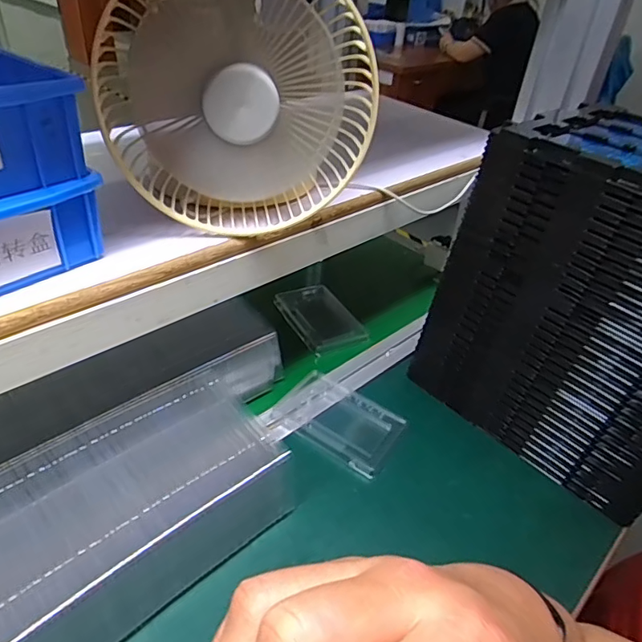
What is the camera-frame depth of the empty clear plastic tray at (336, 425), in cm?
57.2
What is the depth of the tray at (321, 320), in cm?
71.6
